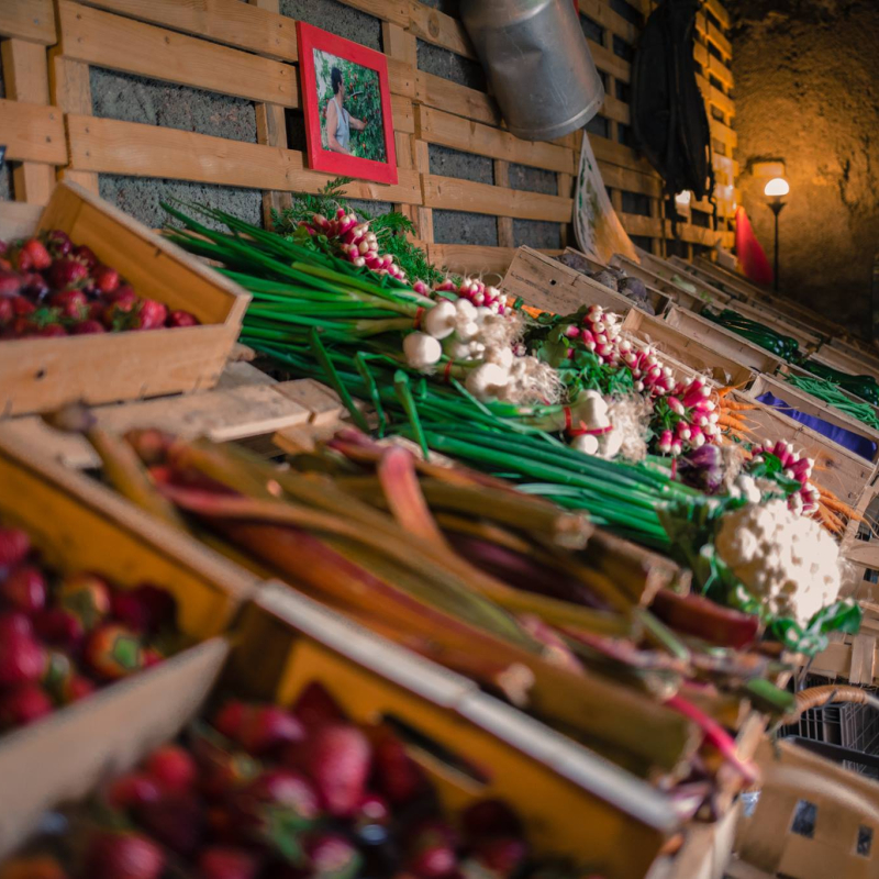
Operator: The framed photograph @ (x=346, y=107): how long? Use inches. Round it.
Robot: 12in
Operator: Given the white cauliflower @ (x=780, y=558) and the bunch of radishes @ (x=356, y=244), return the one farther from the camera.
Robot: the bunch of radishes
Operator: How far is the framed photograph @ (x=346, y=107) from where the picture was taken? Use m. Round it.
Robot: 2.34m
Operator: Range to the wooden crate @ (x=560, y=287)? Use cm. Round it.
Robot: 254cm
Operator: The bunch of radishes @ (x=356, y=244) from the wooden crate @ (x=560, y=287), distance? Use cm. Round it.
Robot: 72cm
